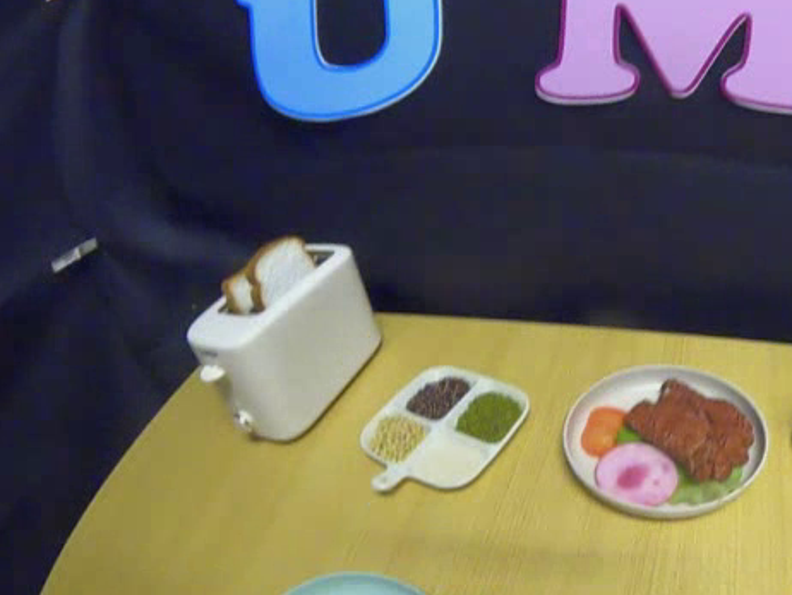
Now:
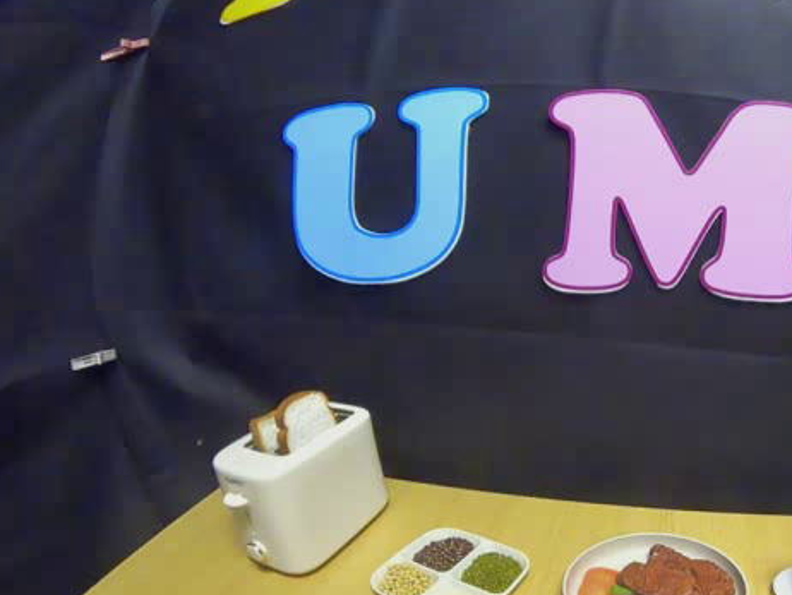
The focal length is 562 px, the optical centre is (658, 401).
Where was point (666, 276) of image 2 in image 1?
[680, 84]
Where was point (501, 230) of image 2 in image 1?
[484, 47]
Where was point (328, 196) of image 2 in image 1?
[289, 41]
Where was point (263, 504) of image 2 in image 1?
[241, 373]
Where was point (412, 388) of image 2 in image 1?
[400, 214]
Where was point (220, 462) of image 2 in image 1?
[193, 335]
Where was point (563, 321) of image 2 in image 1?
[561, 133]
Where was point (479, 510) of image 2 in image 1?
[477, 342]
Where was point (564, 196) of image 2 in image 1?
[557, 7]
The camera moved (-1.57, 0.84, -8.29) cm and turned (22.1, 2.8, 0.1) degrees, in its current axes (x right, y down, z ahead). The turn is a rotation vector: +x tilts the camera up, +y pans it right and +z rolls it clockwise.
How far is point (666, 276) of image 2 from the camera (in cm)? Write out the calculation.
Match in image 1: (680, 84)
Lens distortion: too large to triangulate
Estimated depth ≈ 69.8 cm
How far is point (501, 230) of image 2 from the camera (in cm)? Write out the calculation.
Match in image 1: (484, 47)
Lens distortion: too large to triangulate
Estimated depth ≈ 67.3 cm
